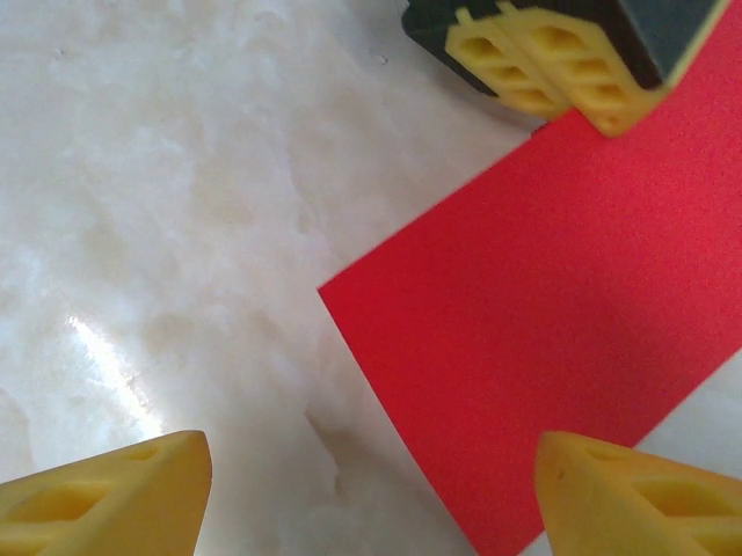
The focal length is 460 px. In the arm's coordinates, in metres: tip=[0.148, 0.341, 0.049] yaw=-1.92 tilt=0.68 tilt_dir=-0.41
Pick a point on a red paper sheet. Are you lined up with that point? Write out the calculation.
Red paper sheet: at (565, 295)
Going straight down, the gripper lands at: (366, 434)
Gap right in the image: about 0.052 m
Gap up in the image: about 0.037 m
Image right, in the arm's axes = (cos(yaw), sin(yaw)) = (cos(-1.92), sin(-1.92)) = (-0.342, -0.940)
Image up, in the arm's axes = (-sin(yaw), cos(yaw)) = (0.940, -0.342)
Move = gap right * image right + gap up * image up = 0.052 * (-0.342, -0.940) + 0.037 * (0.940, -0.342) = (0.017, -0.062) m
Target = tip + move = (0.148, 0.341) + (0.017, -0.062) = (0.165, 0.279) m
Distance to move = sqrt(0.017^2 + (-0.062)^2) = 0.064 m
Lined up (within 0.02 m)? 0.064 >= 0.02, so no
